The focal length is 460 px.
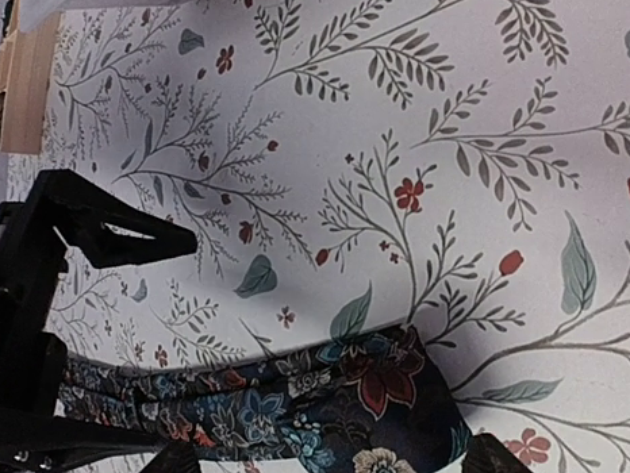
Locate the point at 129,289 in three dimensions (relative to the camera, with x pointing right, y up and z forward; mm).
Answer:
(-141, -41, 331)

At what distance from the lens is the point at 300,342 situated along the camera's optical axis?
214 millimetres

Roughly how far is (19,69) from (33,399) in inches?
17.84

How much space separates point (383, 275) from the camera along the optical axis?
18.3 cm

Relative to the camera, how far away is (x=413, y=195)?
0.567ft

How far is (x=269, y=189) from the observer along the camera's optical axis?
0.738ft

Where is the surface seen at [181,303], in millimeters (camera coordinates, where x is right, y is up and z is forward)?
(-84, -42, 282)

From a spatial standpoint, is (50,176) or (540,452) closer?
(540,452)

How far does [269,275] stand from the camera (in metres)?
0.226

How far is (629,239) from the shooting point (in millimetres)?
121

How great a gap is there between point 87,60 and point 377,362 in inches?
16.34

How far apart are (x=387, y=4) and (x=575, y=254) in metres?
0.125

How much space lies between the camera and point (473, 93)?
0.506 feet

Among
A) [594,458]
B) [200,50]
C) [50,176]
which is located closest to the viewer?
[594,458]

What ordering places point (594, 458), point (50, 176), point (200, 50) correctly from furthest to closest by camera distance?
point (200, 50), point (50, 176), point (594, 458)

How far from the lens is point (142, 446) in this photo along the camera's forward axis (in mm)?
158

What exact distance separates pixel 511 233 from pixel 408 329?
0.181ft

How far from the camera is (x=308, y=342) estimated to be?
21.1cm

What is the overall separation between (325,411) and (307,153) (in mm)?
114

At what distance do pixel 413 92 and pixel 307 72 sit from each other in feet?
0.193

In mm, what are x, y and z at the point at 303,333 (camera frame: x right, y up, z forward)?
(-5, -45, 213)

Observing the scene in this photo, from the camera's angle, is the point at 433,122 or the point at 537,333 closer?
the point at 537,333

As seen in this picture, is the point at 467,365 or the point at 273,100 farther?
the point at 273,100
